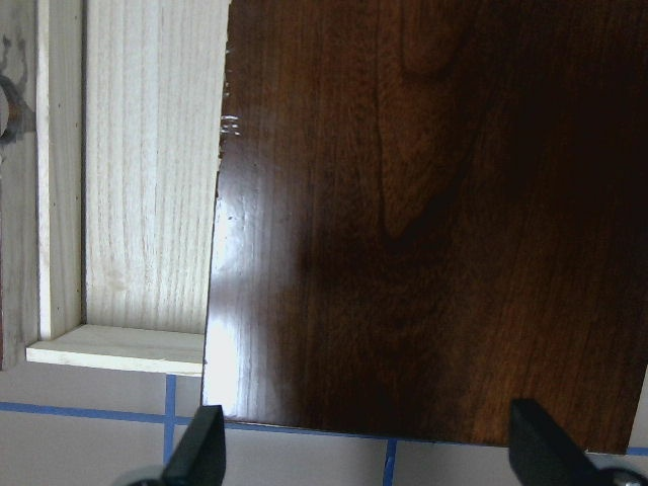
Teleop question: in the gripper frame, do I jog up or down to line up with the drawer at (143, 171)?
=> up
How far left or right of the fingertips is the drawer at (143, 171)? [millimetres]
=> 148 mm left
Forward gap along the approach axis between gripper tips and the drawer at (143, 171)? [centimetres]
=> 19.2 cm
